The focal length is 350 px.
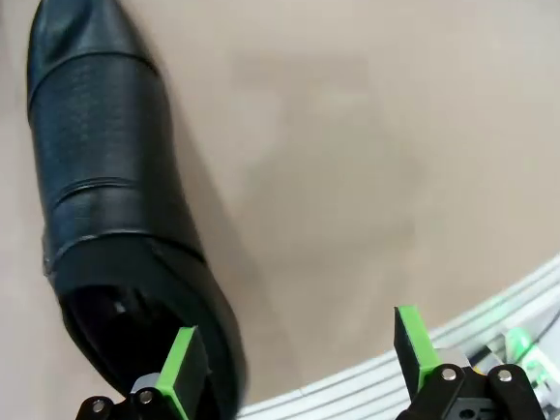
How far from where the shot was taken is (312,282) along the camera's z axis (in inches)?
8.97

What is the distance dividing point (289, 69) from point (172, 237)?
0.12 m

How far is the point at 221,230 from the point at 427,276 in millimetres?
146

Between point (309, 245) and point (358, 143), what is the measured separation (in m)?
0.07

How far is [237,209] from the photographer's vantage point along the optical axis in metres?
0.21

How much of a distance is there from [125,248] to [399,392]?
45.8 centimetres

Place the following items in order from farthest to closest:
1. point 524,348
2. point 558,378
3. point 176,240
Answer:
point 524,348 → point 558,378 → point 176,240

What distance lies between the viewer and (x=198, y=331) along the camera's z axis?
0.455 feet

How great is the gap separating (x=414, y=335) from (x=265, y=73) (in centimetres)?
15.7

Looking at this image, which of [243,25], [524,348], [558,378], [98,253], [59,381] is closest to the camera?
[98,253]

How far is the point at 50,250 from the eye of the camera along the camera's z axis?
0.13 metres

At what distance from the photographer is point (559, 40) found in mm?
193

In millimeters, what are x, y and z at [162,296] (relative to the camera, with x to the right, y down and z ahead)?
(-45, 33, 128)

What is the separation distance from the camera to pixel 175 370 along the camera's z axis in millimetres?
111

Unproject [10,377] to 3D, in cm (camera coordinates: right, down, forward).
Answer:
(-26.2, 15.7, 23.8)

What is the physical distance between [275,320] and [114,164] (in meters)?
0.15

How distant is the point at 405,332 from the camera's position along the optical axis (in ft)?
0.38

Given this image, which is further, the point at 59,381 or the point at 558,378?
the point at 558,378

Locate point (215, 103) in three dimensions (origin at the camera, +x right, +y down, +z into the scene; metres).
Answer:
(-0.038, -0.062, 0.195)

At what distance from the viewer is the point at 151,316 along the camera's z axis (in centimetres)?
14.5

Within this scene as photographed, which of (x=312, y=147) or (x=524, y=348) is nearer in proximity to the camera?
(x=312, y=147)

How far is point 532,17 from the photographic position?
0.618ft

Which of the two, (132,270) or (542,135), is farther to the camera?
(542,135)
